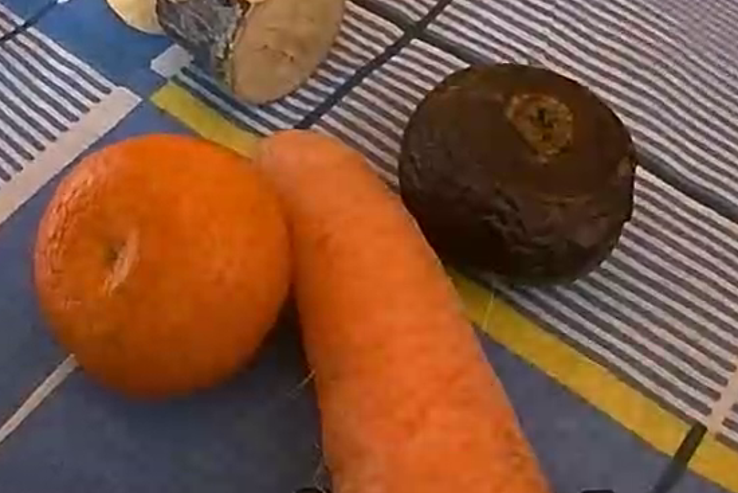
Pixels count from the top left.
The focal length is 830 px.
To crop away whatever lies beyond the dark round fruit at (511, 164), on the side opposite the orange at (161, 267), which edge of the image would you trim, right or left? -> Right
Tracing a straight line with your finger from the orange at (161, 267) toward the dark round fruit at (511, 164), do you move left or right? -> Right
